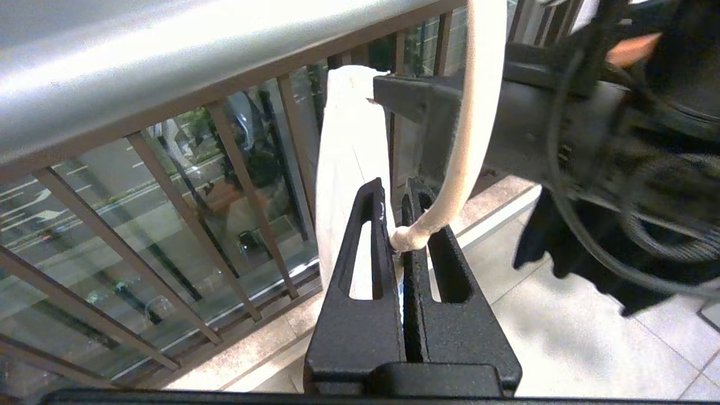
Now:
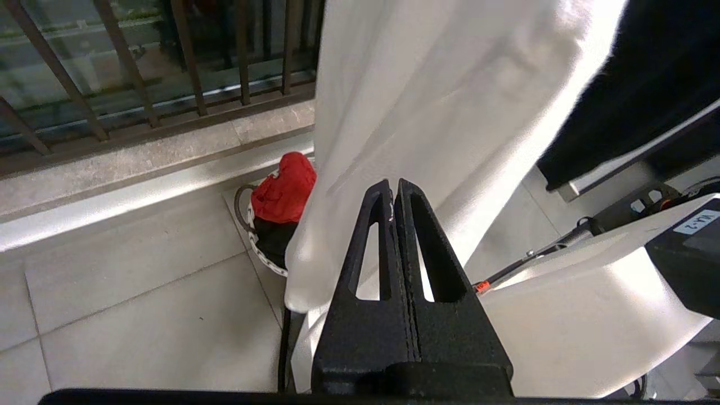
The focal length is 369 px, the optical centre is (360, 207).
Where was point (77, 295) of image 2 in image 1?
out of view
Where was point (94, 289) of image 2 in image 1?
out of view
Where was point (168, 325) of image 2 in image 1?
out of view
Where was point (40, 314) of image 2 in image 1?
out of view
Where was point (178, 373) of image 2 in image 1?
out of view
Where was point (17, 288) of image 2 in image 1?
out of view
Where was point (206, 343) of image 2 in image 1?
out of view
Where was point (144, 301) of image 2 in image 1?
out of view
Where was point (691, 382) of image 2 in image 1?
out of view
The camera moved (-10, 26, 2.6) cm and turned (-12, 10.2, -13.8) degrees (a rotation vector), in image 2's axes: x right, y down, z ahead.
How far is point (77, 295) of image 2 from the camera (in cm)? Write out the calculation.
Match in image 1: out of view, so can't triangulate
Depth ≈ 102.0 cm
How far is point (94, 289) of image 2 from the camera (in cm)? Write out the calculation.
Match in image 1: out of view, so can't triangulate
Depth ≈ 103.6 cm
